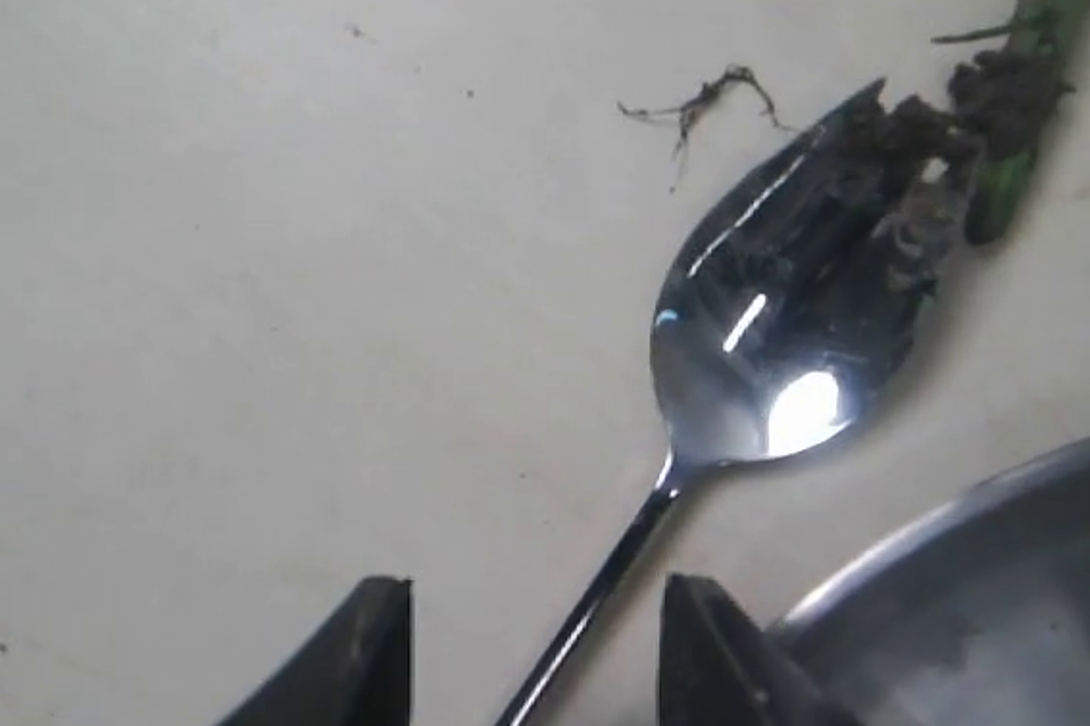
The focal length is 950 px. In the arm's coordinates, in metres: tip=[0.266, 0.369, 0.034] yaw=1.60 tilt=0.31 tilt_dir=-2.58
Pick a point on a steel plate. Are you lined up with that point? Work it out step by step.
Steel plate: pixel (1008, 644)
Going straight down, the gripper lands at: (574, 559)
Gap right in the picture ≈ 0.069 m
Gap up in the picture ≈ -0.009 m
Picture right, in the arm's axes = (cos(yaw), sin(yaw)) = (cos(1.60), sin(1.60)) = (-0.029, 1.000)
Picture up, in the arm's axes = (-sin(yaw), cos(yaw)) = (-1.000, -0.029)
Move = gap right × picture right + gap up × picture up = 0.069 × (-0.029, 1.000) + (-0.009) × (-1.000, -0.029) = (0.007, 0.069) m
New position = tip + move = (0.266, 0.369) + (0.007, 0.069) = (0.273, 0.438) m
Distance to move = √(0.007² + 0.069²) = 0.069 m
Lined up (within 0.02 m)? 0.069 ≥ 0.02, so no
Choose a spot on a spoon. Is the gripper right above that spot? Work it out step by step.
Spoon: pixel (777, 356)
Going straight down, the gripper lands at: (574, 559)
Gap right in the picture ≈ 0.032 m
Gap up in the picture ≈ 0.035 m
Picture right, in the arm's axes = (cos(yaw), sin(yaw)) = (cos(1.60), sin(1.60)) = (-0.029, 1.000)
Picture up, in the arm's axes = (-sin(yaw), cos(yaw)) = (-1.000, -0.029)
Move = gap right × picture right + gap up × picture up = 0.032 × (-0.029, 1.000) + 0.035 × (-1.000, -0.029) = (-0.036, 0.031) m
New position = tip + move = (0.266, 0.369) + (-0.036, 0.031) = (0.230, 0.400) m
Distance to move = √((-0.036)² + 0.031²) = 0.048 m
Lined up (within 0.02 m)? 0.048 ≥ 0.02, so no
